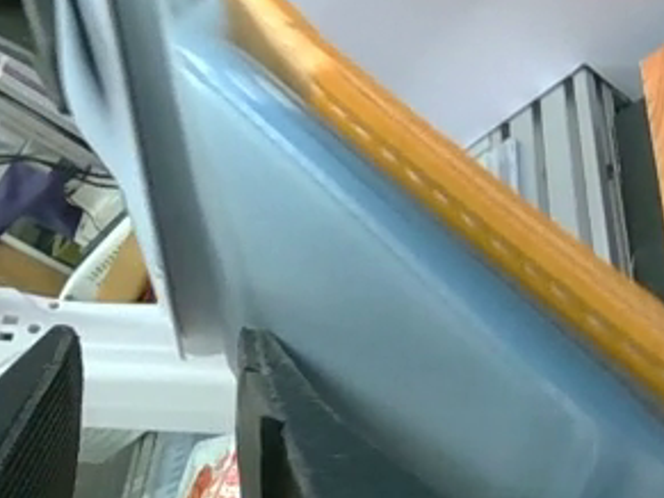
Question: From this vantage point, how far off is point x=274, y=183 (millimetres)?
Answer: 110 millimetres.

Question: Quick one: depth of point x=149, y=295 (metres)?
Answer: 1.013 metres.

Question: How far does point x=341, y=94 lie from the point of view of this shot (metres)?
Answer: 0.101 metres.

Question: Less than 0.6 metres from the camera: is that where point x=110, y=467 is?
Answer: No.

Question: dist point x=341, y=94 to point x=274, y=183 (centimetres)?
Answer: 1.4 centimetres.

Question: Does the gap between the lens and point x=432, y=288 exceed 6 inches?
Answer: No.

